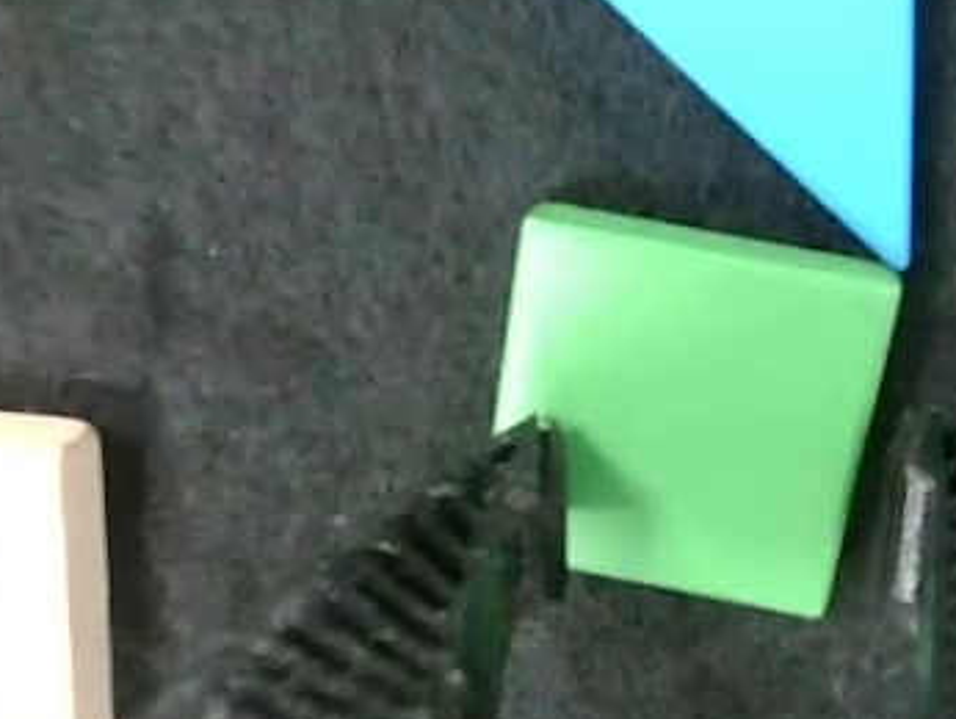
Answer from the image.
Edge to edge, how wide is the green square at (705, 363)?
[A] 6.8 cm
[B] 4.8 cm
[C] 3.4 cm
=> C
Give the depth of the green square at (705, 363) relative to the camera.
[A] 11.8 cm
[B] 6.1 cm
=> A
